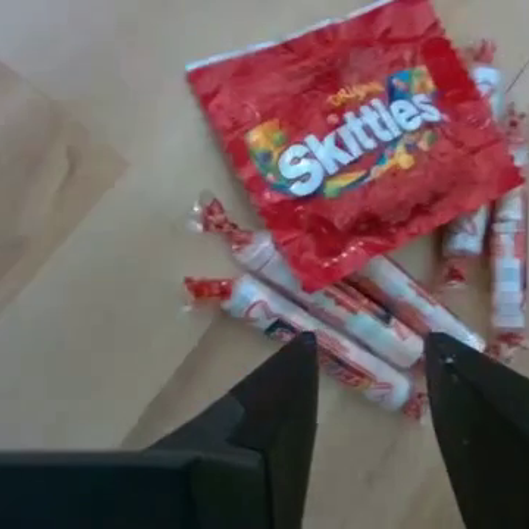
**Question:** If a robot misplaced the red candy packet @ (347, 109) onto the candy roll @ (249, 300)'s location, which direction in the image fixes it, left or right?
a) right b) left
**Answer:** a

**Question:** With a barrier placed midway between the red candy packet @ (347, 109) and the candy roll, which side of it in the image, left or right, would the arm reach to grab the candy roll?
a) left b) right
**Answer:** a

**Question:** Scanning this photo from bottom to top, which of the candy roll or the red candy packet @ (347, 109) do you reach last?
a) the red candy packet b) the candy roll
**Answer:** a

